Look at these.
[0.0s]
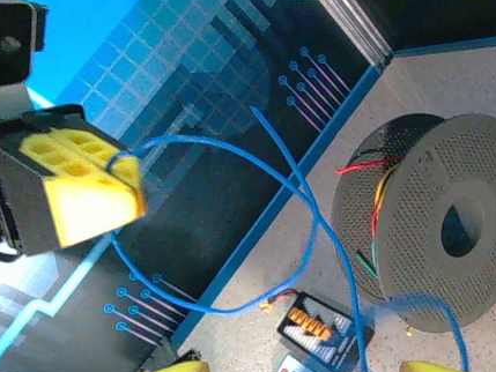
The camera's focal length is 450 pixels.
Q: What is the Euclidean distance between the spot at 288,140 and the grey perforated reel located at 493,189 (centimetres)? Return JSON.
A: {"answer_cm": 55.6}
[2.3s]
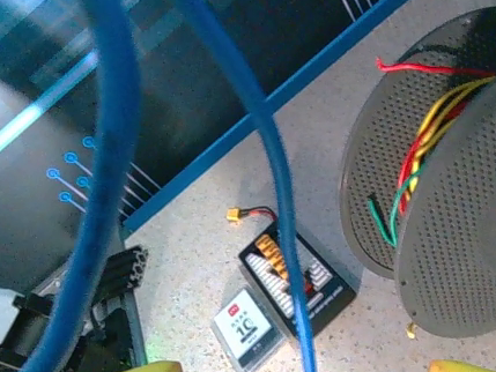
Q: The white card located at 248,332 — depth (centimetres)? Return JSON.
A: {"answer_cm": 43.8}
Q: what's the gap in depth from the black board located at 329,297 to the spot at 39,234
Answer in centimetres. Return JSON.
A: {"answer_cm": 36.1}
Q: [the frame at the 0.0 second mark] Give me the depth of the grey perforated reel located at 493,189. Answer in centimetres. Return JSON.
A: {"answer_cm": 38.9}
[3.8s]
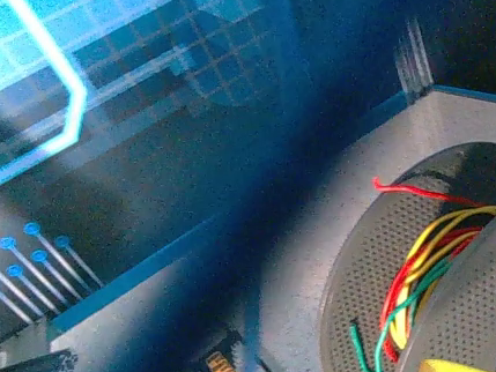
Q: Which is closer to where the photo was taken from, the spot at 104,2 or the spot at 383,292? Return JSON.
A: {"answer": "spot at 383,292"}
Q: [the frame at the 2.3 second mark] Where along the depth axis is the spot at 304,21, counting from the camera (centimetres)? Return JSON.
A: {"answer_cm": 72.7}
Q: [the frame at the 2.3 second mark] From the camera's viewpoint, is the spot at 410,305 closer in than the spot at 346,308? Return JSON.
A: {"answer": true}
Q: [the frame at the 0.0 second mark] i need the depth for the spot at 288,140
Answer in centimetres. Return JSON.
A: {"answer_cm": 91.9}
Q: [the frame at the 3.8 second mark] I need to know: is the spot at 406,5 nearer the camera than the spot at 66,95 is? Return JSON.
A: {"answer": false}
